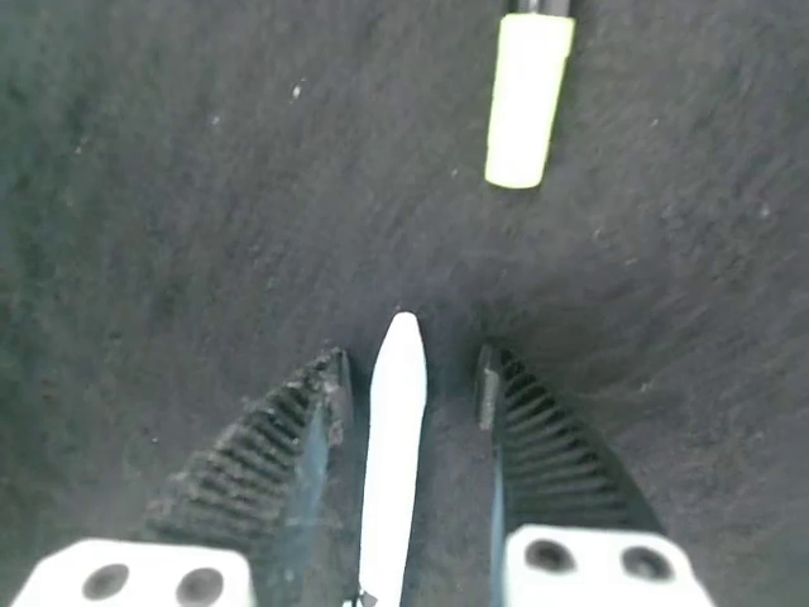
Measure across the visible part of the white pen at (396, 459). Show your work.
Physical size ~ 1.1 cm
Edges: (366, 458), (417, 461)
Size in pixels = sqrt((417 - 366)**2 + (461 - 458)**2) = 51 px
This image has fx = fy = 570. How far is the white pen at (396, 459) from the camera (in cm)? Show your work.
Depth = focal length * physical size / size in pixels = 570 * 1.1 / 51 = 12.3 cm
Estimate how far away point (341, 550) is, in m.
0.147
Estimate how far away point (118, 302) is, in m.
0.118
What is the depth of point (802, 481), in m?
0.130
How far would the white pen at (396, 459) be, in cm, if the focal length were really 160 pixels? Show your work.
Depth = focal length * physical size / size in pixels = 160 * 1.1 / 51 = 3.5 cm
